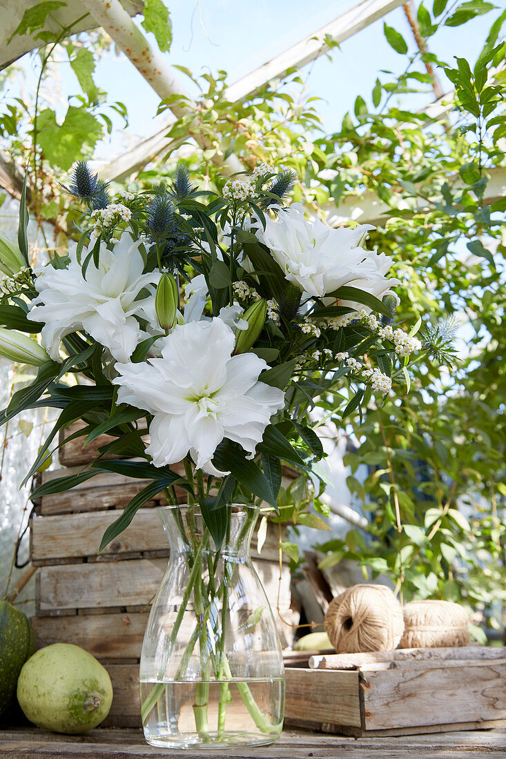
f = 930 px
Let me know the depth of the ball of twine at 364,620. Use millimetres. Format: JSON
Answer:
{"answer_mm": 1134}
closer to camera: the glass vase at 210,642 or the wooden crate at 117,573? Format: JSON
Answer:
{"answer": "glass vase"}
What's the depth of the green stem in vase at 174,631 in this frame, in millimetres? Format: JSON
Answer:
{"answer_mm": 938}
